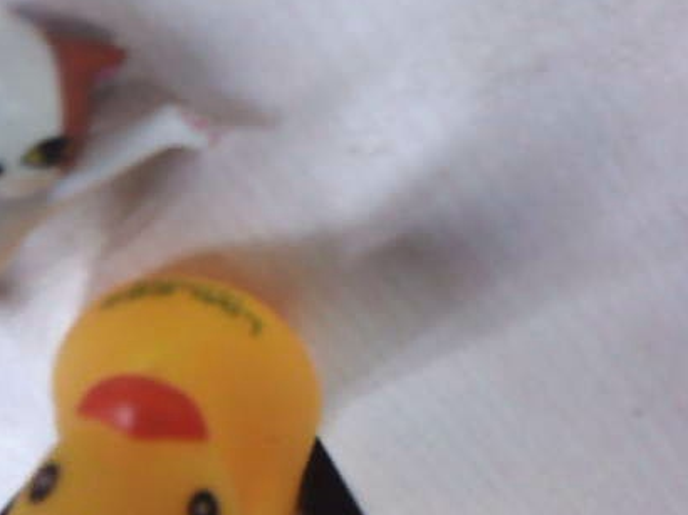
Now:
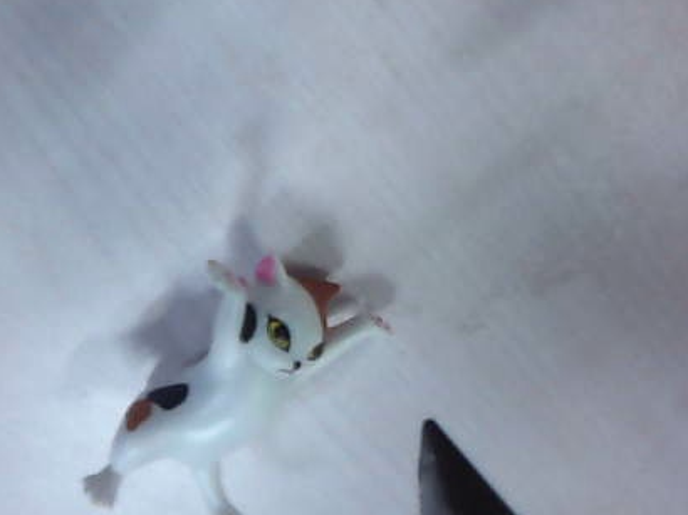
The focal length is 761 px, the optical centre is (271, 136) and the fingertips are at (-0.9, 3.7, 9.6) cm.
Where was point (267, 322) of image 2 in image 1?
out of view
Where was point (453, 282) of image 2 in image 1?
[340, 64]
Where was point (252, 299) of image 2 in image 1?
out of view
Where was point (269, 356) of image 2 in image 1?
out of view
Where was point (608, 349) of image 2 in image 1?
[603, 205]
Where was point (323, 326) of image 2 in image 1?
[66, 108]
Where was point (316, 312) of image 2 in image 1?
[54, 83]
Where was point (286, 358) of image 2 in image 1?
out of view
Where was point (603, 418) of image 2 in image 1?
[583, 323]
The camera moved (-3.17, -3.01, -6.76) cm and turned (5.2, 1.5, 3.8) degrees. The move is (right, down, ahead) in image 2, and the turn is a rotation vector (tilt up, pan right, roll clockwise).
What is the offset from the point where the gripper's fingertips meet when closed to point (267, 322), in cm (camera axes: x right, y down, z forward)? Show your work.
Match in image 1: out of view, so can't triangulate
Depth by eye ≈ 13.6 cm
Right of the camera = (x − centre x) × depth / focal length = (267 − 271) × 13.6 / 761 = -0.1 cm
Down from the camera = (y − centre y) × depth / focal length = (322 − 136) × 13.6 / 761 = 3.3 cm
From the fingertips = (right, down, depth) − fingertips = (-0.1, 3.3, 13.6) − (-0.9, 3.7, 9.6) = (0.8, -0.4, 4.0) cm
Between the fingers? no
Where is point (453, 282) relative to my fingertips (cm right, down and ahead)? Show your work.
Match in image 1: (340, 64)
Lens distortion: small
With the camera's turn undone = (340, 64) rotated by (-5.2, -1.5, -3.8) degrees = (317, 130)
Parallax in y = 130 − 282 = -152 px
Pixels from centre = 130 − 136 = -6 px
Depth = (focal length × move down − pixels from centre × move ahead) / parallax = (761 × (-3.01) − (-6) × (-6.76)) / (-152) = (-2290.61 − 40.56) / (-152) = -2331.17 / (-152) = 15.3 cm
Right of the camera = (x − centre x) × depth / focal length = (453 − 271) × 15.3 / 761 = 3.7 cm
Down from the camera = (y − centre y) × depth / focal length = (282 − 136) × 15.3 / 761 = 2.9 cm
From the fingertips = (right, down, depth) − fingertips = (3.7, 2.9, 15.3) − (-0.9, 3.7, 9.6) = (4.6, -0.8, 5.7) cm
Between the fingers? no
